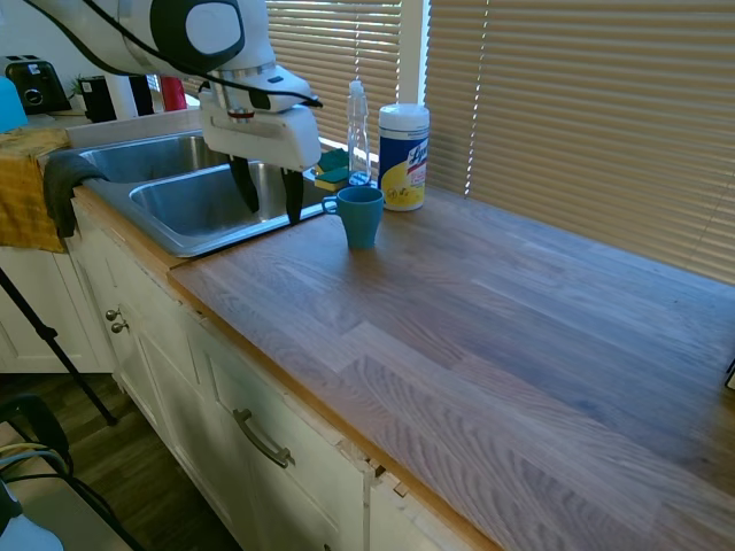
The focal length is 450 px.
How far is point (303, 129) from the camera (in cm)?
55.4
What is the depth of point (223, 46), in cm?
47.0
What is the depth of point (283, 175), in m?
0.613
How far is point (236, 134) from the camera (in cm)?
61.6
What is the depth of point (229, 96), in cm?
54.9
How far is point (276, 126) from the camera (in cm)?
56.2
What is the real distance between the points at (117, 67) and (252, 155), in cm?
18.0
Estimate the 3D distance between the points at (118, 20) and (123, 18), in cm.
0.8
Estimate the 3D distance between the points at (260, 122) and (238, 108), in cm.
3.0
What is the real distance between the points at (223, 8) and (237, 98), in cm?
10.4
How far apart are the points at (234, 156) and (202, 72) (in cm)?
18.7
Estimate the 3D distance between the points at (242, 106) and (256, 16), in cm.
9.9
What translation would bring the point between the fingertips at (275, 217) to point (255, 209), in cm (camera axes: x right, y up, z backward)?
-3.4, 1.5, -1.7
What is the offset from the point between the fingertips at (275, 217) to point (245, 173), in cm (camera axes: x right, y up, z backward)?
-4.0, 6.2, 2.1
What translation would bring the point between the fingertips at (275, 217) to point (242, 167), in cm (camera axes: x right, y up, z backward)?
-4.2, 7.1, 2.8
